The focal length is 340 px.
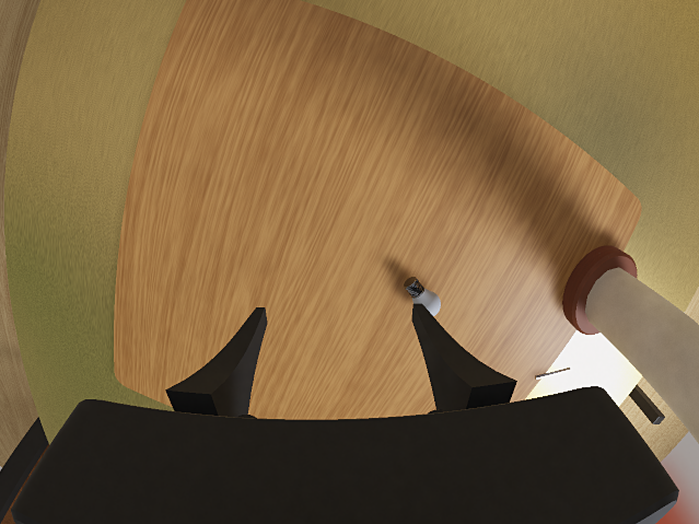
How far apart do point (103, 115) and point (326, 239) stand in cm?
20.9

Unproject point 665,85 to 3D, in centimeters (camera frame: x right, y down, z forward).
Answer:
(31.2, -17.3, 20.2)

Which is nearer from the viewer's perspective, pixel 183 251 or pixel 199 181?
pixel 199 181

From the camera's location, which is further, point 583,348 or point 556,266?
point 583,348

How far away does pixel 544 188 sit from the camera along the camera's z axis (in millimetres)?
240

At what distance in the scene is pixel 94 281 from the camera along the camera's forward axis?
0.259m

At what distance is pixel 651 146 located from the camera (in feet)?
0.743

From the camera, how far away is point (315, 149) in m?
0.225

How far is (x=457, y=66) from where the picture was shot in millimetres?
207

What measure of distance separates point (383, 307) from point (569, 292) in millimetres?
175

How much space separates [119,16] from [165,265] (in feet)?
0.690

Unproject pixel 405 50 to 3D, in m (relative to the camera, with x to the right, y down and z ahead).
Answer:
(0.038, -0.143, 0.200)

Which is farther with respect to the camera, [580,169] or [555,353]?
[555,353]

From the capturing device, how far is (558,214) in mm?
249

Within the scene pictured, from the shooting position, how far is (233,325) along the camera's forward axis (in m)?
0.277

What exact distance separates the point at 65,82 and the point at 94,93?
3.9cm

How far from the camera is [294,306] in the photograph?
27.1 cm
